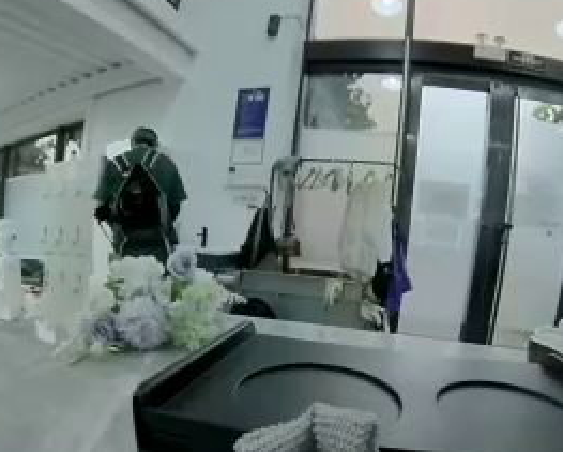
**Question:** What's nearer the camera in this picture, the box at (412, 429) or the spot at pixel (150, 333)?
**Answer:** the box at (412, 429)

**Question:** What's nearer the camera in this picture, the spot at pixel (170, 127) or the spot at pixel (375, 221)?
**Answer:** the spot at pixel (375, 221)

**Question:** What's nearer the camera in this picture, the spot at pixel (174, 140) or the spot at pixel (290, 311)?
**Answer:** the spot at pixel (290, 311)

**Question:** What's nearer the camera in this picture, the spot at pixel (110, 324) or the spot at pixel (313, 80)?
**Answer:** the spot at pixel (110, 324)

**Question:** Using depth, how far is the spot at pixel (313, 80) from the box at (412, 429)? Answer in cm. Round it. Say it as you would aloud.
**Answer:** three hundred seventeen centimetres

